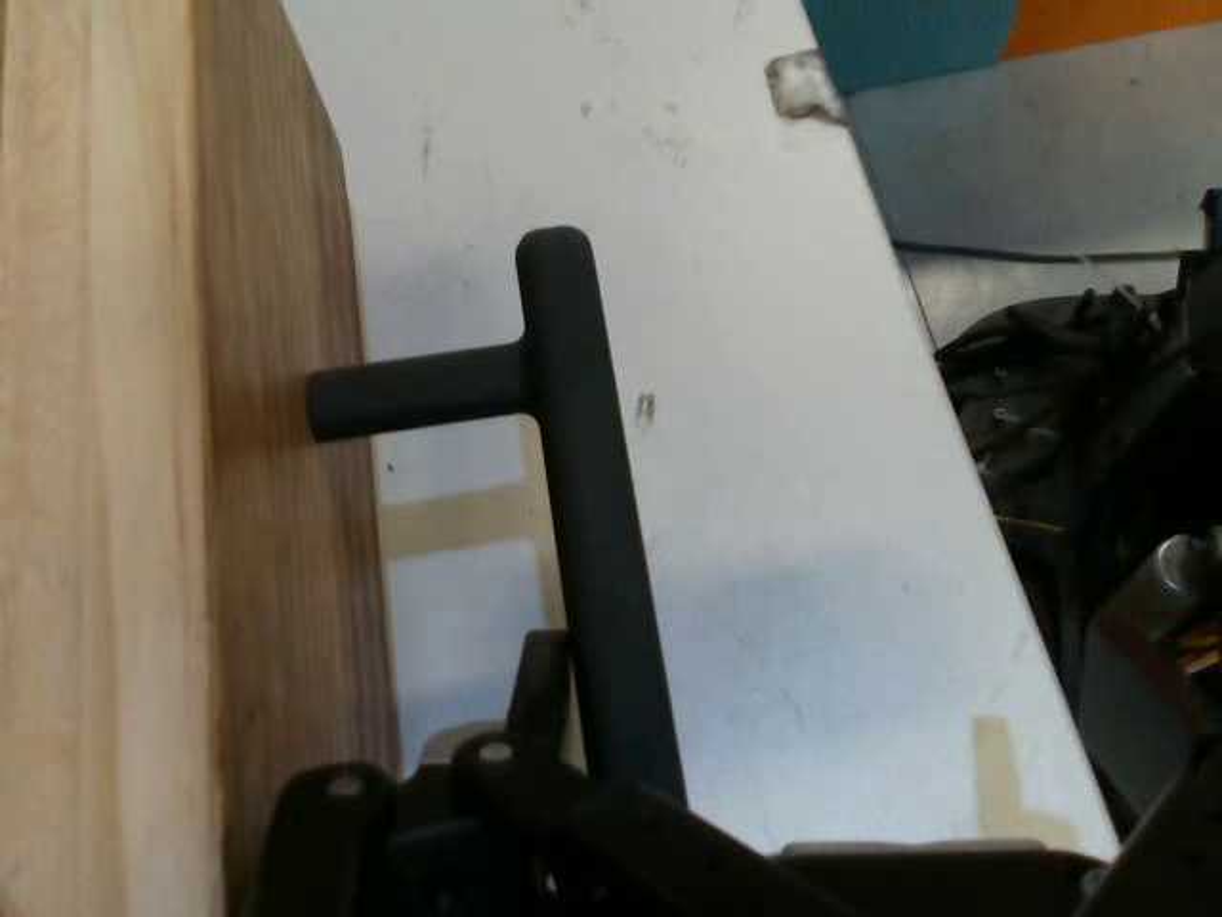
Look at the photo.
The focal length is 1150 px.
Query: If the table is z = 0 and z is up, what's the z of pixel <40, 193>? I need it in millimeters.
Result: 134
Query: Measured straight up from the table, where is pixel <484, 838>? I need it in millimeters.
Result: 122
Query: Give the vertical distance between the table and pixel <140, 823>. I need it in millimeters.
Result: 129
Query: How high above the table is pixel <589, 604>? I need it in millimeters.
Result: 83
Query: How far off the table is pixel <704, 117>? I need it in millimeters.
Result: 0
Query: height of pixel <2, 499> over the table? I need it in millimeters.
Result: 133
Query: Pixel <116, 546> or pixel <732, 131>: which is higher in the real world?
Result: pixel <116, 546>
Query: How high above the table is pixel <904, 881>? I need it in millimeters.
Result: 138
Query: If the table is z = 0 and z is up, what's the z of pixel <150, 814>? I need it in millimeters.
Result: 129
